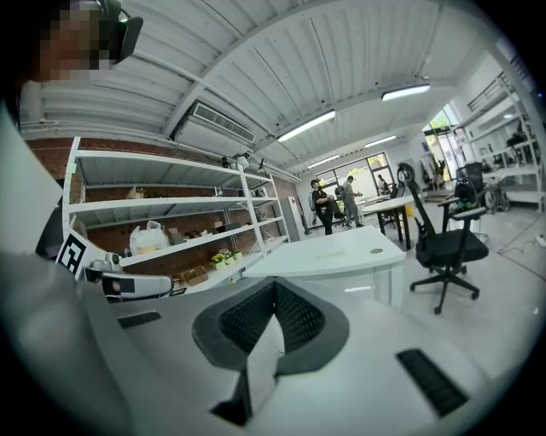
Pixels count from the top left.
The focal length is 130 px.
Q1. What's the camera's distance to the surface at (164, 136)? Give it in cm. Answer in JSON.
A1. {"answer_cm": 144.9}

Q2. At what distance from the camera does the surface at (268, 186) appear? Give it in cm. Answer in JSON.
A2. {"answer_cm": 398.7}

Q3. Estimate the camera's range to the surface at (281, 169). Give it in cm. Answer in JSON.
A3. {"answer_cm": 485.5}

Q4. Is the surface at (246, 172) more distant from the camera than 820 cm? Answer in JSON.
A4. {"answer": false}

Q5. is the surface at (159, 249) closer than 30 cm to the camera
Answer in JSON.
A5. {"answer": false}

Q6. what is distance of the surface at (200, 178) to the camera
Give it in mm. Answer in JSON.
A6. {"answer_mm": 1690}

